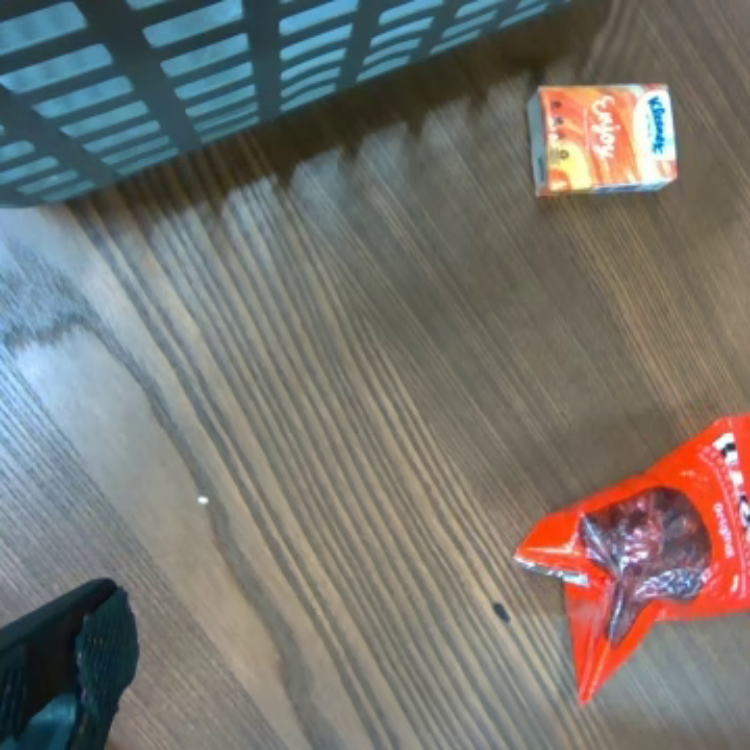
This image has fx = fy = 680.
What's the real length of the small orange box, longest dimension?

7.6 cm

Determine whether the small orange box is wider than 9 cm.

no

